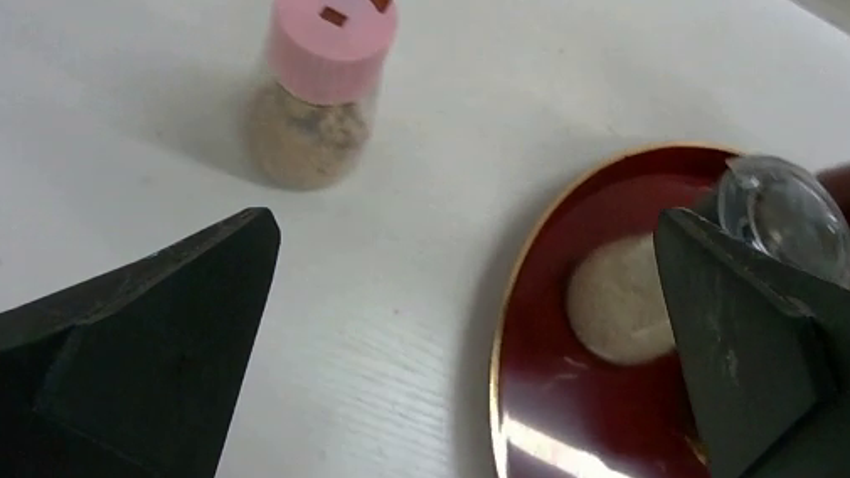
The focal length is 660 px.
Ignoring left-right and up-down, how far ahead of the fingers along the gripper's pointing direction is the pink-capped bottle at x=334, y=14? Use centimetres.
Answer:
Approx. 11.3 centimetres
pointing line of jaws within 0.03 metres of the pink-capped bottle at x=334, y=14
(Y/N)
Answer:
N
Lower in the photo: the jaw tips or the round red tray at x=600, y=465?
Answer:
The round red tray at x=600, y=465
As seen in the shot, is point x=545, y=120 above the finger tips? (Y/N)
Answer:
Y
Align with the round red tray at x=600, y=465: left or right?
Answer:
Right
